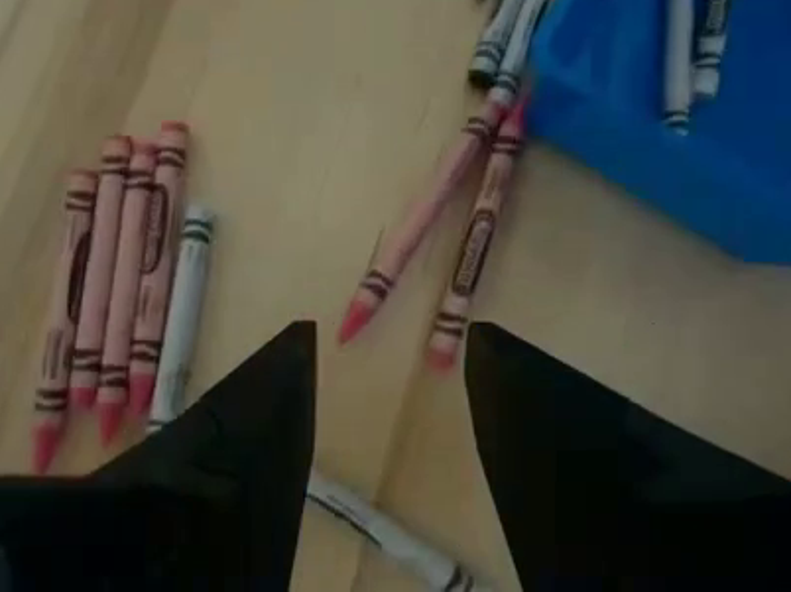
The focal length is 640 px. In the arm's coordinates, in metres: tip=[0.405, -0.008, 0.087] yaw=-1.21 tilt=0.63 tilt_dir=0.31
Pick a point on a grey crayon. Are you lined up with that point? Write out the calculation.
Grey crayon: at (374, 533)
Spot straight below the gripper: (363, 386)
Error right in the image ≈ 0.003 m
Error up in the image ≈ -0.042 m
Image right, in the arm's axes = (cos(yaw), sin(yaw)) = (cos(-1.21), sin(-1.21)) = (0.353, -0.936)
Image up, in the arm's axes = (-sin(yaw), cos(yaw)) = (0.936, 0.353)
Move = error right * image right + error up * image up = 0.003 * (0.353, -0.936) + (-0.042) * (0.936, 0.353) = (-0.038, -0.018) m
New position = tip + move = (0.405, -0.008) + (-0.038, -0.018) = (0.367, -0.026) m
Length of the move = sqrt((-0.038)^2 + (-0.018)^2) = 0.042 m
Lined up (within 0.02 m)? 0.042 >= 0.02, so no
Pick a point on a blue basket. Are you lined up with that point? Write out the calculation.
Blue basket: at (768, 63)
Spot straight below the gripper: (363, 386)
Error right in the image ≈ 0.141 m
Error up in the image ≈ 0.107 m
Image right, in the arm's axes = (cos(yaw), sin(yaw)) = (cos(-1.21), sin(-1.21)) = (0.353, -0.936)
Image up, in the arm's axes = (-sin(yaw), cos(yaw)) = (0.936, 0.353)
Move = error right * image right + error up * image up = 0.141 * (0.353, -0.936) + 0.107 * (0.936, 0.353) = (0.150, -0.094) m
New position = tip + move = (0.405, -0.008) + (0.150, -0.094) = (0.555, -0.102) m
Length of the move = sqrt(0.150^2 + (-0.094)^2) = 0.177 m
Lined up (within 0.02 m)? 0.177 >= 0.02, so no
